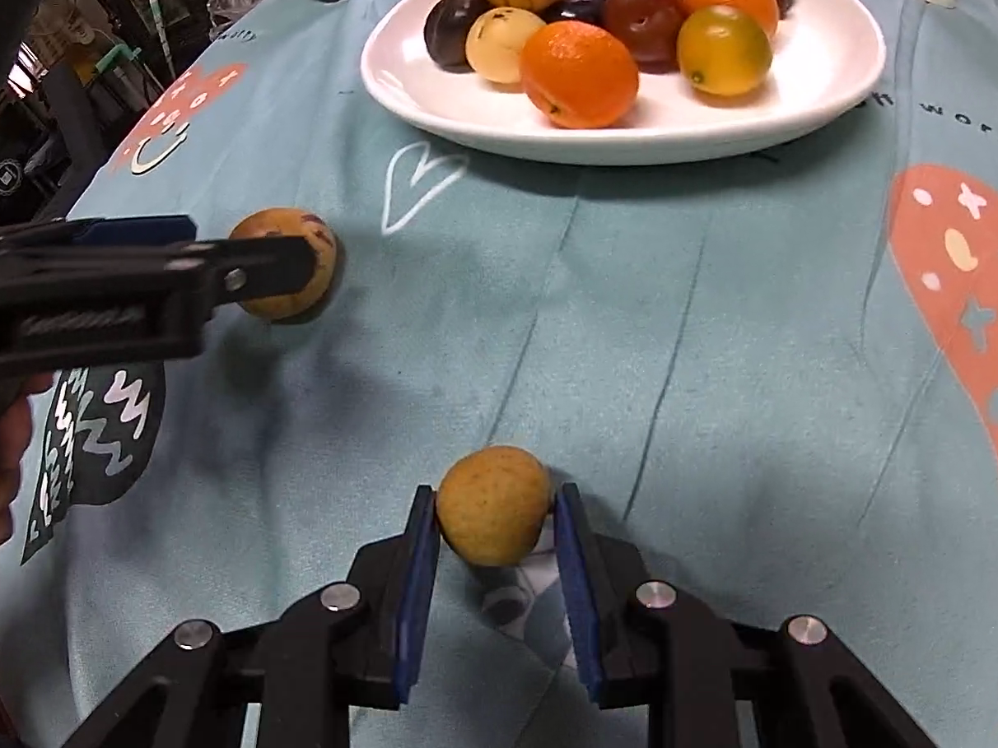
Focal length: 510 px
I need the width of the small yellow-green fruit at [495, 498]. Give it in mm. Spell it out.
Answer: Twenty-five millimetres
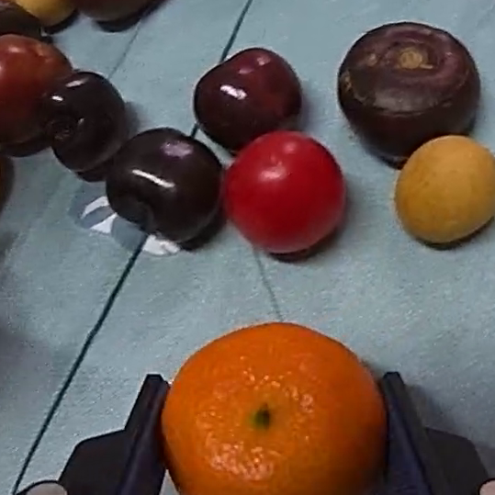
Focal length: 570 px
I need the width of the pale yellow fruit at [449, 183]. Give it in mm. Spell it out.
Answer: Twenty-eight millimetres
